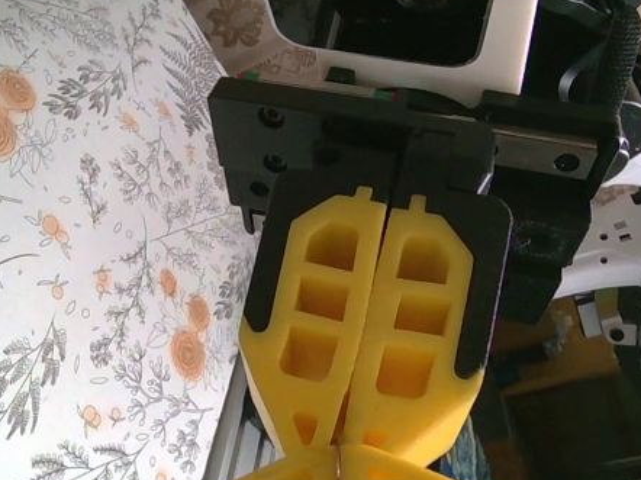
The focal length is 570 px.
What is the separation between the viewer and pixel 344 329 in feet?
0.370

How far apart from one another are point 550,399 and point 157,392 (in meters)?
4.479

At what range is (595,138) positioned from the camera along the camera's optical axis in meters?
0.139

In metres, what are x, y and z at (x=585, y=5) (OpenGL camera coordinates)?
(0.088, 0.078, -0.189)

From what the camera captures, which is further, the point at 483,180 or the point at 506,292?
the point at 506,292

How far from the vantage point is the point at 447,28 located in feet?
0.357

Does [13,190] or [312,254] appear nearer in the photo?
[312,254]

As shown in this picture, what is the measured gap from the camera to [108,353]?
35.2 centimetres

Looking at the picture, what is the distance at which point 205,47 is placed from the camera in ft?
2.042

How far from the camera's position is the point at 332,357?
11.5 centimetres

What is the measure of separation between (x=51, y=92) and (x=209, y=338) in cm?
21.3

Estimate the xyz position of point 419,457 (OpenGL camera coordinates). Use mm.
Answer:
(20, -43, -111)

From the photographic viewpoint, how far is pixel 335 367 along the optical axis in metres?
0.111

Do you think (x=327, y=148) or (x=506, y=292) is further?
(x=506, y=292)

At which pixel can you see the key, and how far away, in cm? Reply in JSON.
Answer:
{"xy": [337, 472], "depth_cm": 7.9}

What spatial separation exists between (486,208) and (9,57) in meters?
0.349

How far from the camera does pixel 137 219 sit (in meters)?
0.421

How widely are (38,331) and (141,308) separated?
0.089 m
